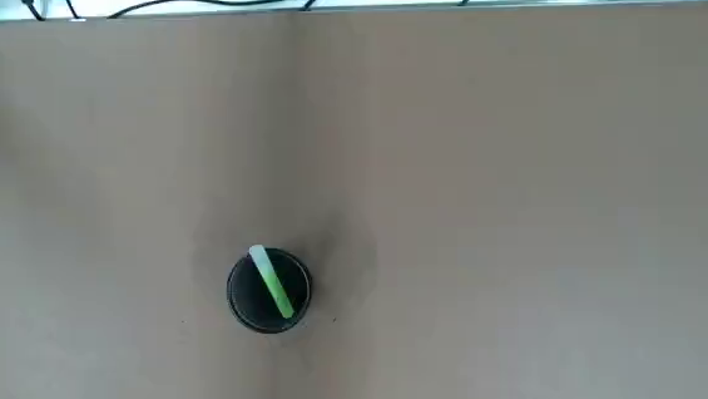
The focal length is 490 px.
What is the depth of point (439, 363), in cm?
59.1
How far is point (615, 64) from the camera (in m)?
0.58
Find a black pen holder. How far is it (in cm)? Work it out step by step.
Pixel: (251, 301)
Edges: (227, 291), (311, 291)
Apparent size = 311 - 227 = 84 px
Physical size ~ 9.6 cm
Depth = focal length * physical size / apparent size = 490 * 9.6 / 84 = 56.0 cm
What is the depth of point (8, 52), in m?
0.62
